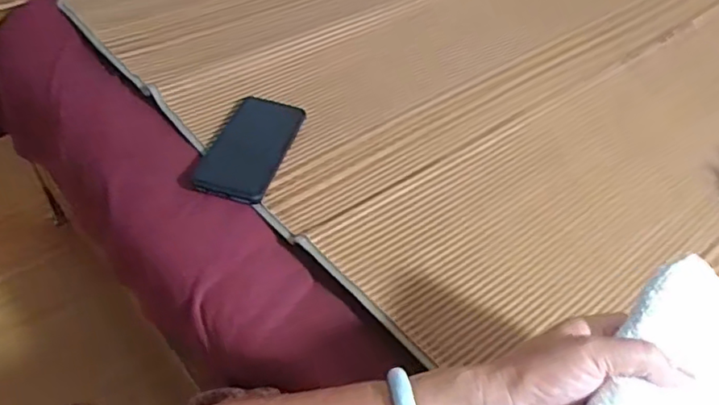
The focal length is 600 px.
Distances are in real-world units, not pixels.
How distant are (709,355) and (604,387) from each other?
7.4cm

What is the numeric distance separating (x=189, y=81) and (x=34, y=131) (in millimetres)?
245

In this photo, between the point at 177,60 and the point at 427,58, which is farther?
the point at 427,58

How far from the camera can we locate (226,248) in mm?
596

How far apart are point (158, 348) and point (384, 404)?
0.830 metres

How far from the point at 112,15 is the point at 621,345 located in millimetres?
771

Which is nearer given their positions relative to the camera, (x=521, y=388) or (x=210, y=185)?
(x=521, y=388)

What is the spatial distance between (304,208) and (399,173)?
0.123 metres

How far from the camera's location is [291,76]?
0.784 meters

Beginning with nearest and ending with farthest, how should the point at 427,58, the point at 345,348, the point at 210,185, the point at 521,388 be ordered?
the point at 521,388 → the point at 345,348 → the point at 210,185 → the point at 427,58

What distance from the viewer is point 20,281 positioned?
107.0cm

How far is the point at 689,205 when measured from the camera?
0.686 meters

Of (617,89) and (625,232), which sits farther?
(617,89)

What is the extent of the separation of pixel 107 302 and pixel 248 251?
610mm

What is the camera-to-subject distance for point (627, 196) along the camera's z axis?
689mm

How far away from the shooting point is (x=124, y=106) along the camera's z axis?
73.9cm

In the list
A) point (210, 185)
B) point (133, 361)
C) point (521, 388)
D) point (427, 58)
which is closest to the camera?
point (521, 388)

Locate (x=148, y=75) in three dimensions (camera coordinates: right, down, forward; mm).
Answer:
(-258, -155, 730)

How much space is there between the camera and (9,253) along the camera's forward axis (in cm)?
109.2

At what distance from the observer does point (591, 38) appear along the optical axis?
0.917 meters

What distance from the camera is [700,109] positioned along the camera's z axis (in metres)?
0.838

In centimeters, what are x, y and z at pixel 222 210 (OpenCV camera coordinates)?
(-14.3, 0.8, 62.1)

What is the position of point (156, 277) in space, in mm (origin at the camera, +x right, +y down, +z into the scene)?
(-213, 79, 625)
